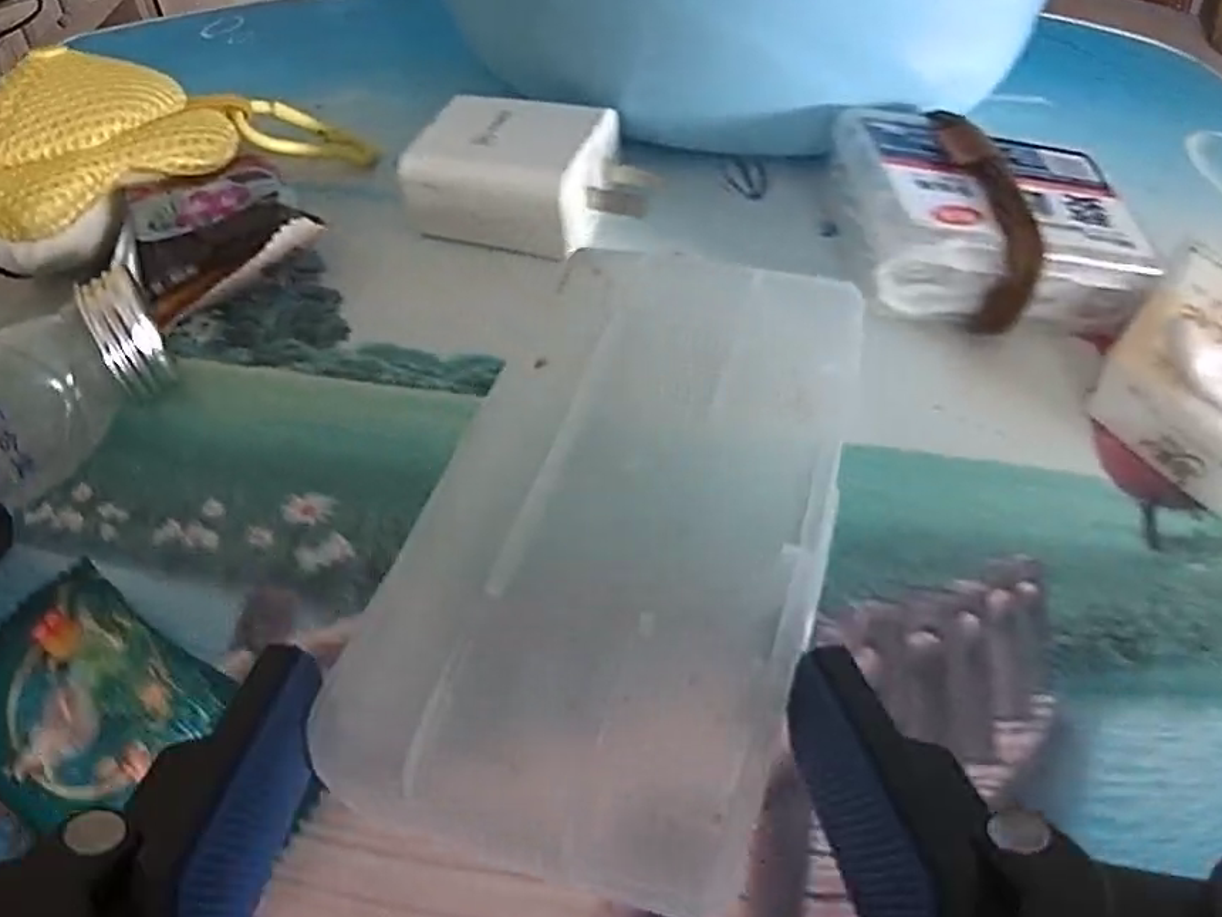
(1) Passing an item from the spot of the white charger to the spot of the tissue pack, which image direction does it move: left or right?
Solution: right
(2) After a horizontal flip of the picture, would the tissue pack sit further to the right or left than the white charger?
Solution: left
